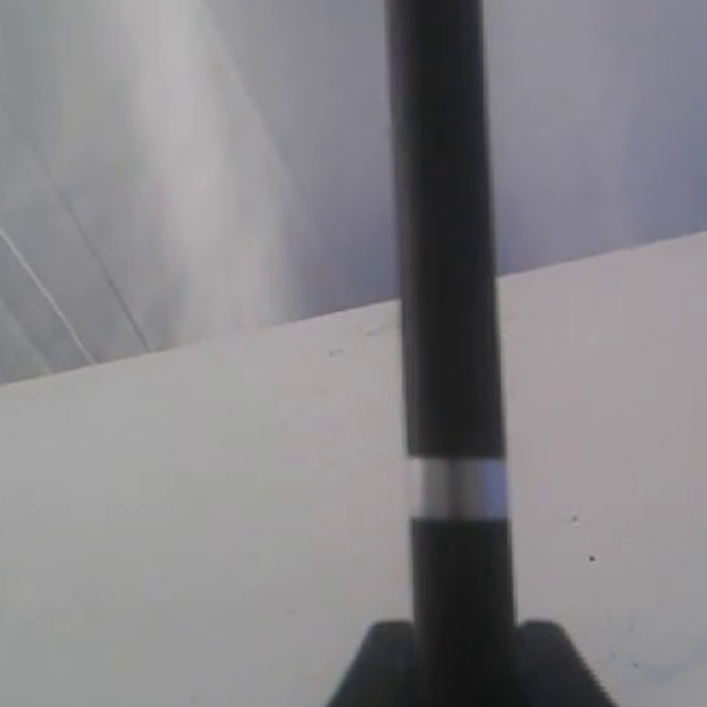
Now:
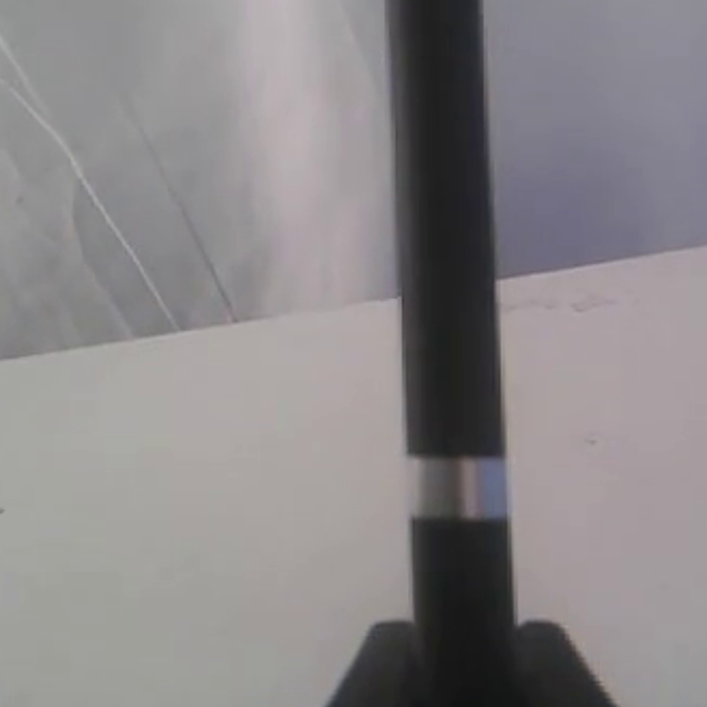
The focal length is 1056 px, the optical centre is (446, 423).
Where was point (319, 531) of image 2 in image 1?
[216, 541]
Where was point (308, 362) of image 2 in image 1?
[212, 387]
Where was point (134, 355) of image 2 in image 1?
[48, 391]
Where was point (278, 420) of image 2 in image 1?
[182, 442]
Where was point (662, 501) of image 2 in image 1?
[524, 492]
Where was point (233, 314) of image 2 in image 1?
[150, 350]
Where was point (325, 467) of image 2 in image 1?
[224, 482]
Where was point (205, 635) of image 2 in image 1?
[107, 641]
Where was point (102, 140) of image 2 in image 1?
[13, 188]
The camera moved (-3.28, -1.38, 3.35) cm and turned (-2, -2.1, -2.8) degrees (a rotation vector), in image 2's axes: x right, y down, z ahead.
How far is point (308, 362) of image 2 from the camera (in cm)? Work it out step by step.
Match in image 1: (212, 387)
Lens distortion: small
Without the rotation = (212, 387) rotated by (2, 2.1, 2.8) degrees = (255, 340)
Shift in x = 255 - 308 = -53 px
Pixels from centre = 255 - 446 = -191 px
Depth = (focal length × move right - pixels from centre × move ahead) / shift = (1056 × (-3.28) - (-191) × 3.35) / (-53) = (-3463.68 - (-639.85)) / (-53) = -2823.83 / (-53) = 53.3 cm
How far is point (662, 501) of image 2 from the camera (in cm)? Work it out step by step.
Match in image 1: (524, 492)
Lens distortion: small
Without the rotation = (524, 492) rotated by (2, 2.1, 2.8) degrees = (560, 460)
Shift in x = 560 - 662 = -102 px
Pixels from centre = 560 - 446 = 114 px
Depth = (focal length × move right - pixels from centre × move ahead) / shift = (1056 × (-3.28) - 114 × 3.35) / (-102) = (-3463.68 - 381.9) / (-102) = -3845.58 / (-102) = 37.7 cm
